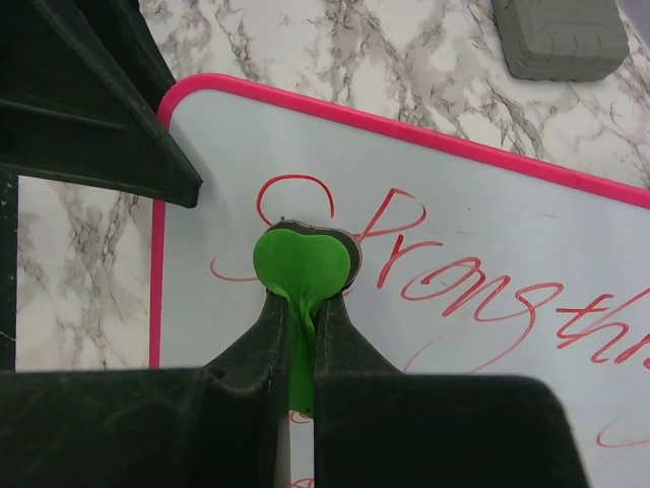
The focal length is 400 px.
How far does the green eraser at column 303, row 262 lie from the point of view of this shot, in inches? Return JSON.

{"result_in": 5}

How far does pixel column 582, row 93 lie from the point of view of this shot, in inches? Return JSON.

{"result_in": 18}

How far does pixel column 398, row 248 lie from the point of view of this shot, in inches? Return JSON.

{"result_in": 7}

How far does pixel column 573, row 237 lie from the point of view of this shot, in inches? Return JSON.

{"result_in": 6}

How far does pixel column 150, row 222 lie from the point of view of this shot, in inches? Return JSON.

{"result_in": 14}

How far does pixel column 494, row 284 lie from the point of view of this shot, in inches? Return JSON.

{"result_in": 7}

